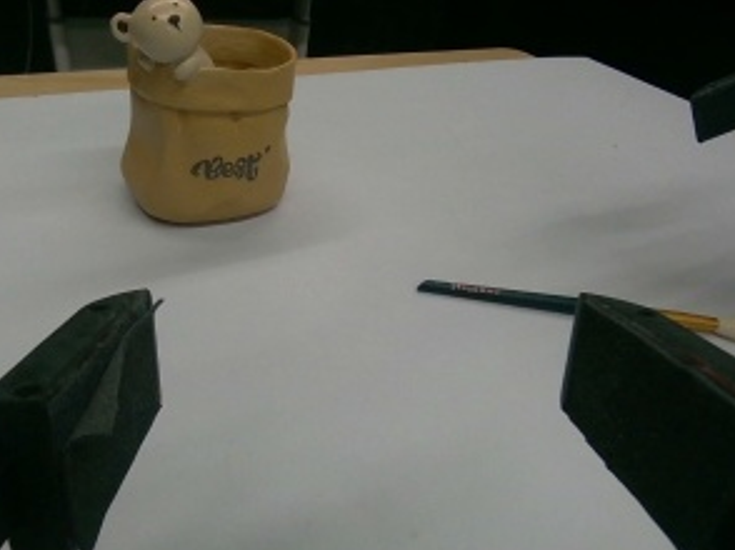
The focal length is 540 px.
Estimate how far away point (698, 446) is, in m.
0.07
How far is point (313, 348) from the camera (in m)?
0.22
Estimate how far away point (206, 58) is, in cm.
22.8
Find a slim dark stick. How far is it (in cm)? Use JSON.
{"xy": [548, 303], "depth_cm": 25.5}
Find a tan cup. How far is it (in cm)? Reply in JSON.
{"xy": [206, 153], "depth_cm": 24.6}
